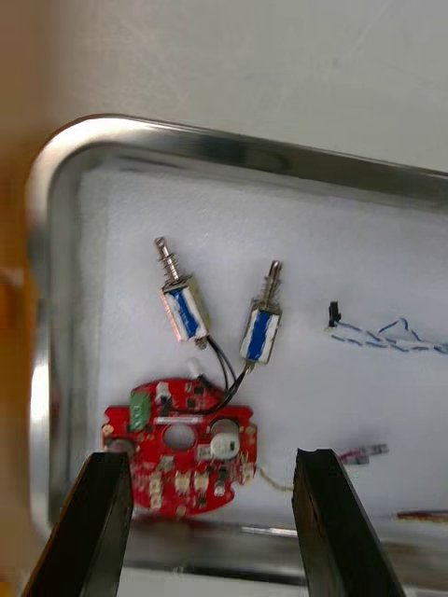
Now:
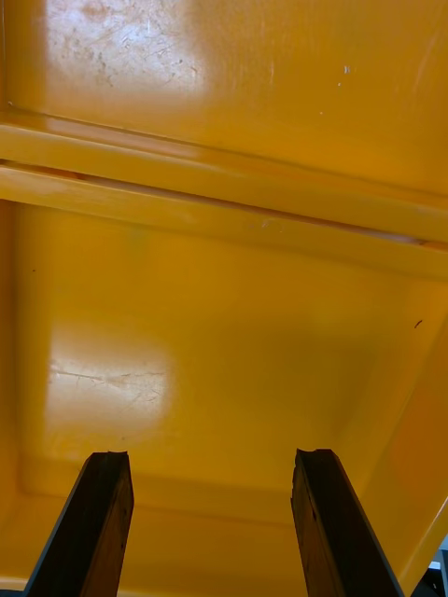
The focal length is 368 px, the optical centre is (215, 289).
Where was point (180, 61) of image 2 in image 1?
out of view
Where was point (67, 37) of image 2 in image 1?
out of view
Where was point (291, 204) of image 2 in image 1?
out of view
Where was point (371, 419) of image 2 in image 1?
out of view
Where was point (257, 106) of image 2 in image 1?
out of view
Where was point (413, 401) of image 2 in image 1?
out of view
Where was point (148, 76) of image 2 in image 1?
out of view
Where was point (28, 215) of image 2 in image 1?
out of view
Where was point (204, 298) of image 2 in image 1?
out of view
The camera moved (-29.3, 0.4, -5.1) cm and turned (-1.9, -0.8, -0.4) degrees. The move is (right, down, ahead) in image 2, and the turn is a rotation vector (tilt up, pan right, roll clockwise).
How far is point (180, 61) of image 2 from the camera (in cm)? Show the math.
Match in image 1: out of view, so can't triangulate
Depth ≈ 20.0 cm
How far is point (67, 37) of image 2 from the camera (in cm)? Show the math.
Match in image 1: out of view, so can't triangulate
Depth ≈ 19.7 cm
